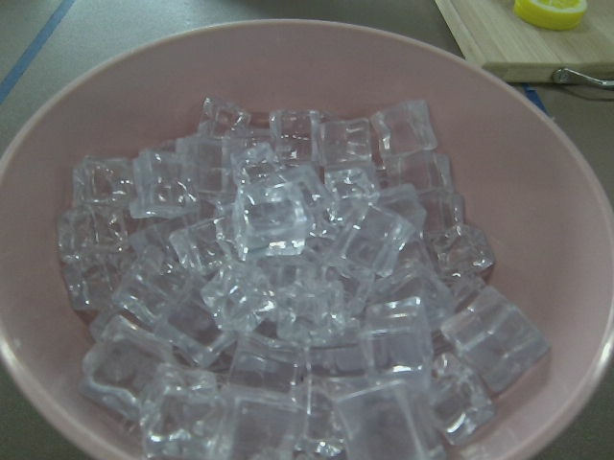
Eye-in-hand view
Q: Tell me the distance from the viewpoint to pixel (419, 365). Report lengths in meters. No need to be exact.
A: 0.15 meters
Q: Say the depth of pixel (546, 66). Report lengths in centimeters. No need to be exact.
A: 36 centimeters
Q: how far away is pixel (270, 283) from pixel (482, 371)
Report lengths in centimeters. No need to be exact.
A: 8 centimeters
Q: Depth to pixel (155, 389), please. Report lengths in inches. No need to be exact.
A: 5 inches
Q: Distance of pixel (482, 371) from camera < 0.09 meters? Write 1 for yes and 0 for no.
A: 0
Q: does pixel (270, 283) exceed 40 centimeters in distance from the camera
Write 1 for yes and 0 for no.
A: 0
